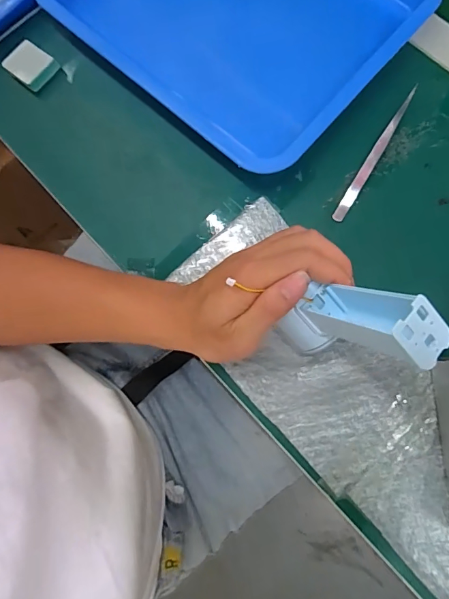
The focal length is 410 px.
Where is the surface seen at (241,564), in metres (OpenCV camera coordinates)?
(0.056, 0.618, 1.078)

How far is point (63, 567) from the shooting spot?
28.4 centimetres

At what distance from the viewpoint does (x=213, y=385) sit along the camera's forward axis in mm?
515

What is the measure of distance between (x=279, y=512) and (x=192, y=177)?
948 millimetres

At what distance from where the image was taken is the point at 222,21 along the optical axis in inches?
17.90

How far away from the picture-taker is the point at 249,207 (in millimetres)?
363

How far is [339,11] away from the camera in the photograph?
0.402 metres

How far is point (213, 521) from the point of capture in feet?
1.652

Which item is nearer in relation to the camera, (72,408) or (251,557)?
(72,408)

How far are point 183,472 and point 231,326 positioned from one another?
0.831 feet

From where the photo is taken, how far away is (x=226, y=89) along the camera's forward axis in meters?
0.487

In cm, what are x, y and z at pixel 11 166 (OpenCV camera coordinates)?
(-37.9, -25.2, 78.2)

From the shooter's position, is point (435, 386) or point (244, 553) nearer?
point (435, 386)

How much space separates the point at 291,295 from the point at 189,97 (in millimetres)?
341

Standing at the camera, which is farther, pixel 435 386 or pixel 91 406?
pixel 91 406

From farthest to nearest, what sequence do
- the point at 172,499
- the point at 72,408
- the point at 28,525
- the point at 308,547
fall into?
1. the point at 308,547
2. the point at 172,499
3. the point at 72,408
4. the point at 28,525

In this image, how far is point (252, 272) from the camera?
0.898 ft

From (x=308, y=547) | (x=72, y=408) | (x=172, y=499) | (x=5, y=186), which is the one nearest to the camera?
(x=72, y=408)

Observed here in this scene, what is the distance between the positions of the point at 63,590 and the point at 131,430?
0.420ft

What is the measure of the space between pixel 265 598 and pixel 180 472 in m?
0.768

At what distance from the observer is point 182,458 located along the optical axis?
47.6 cm

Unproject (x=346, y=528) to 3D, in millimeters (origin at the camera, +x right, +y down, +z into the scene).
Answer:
(292, 513, 995)

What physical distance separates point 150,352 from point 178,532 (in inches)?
7.37
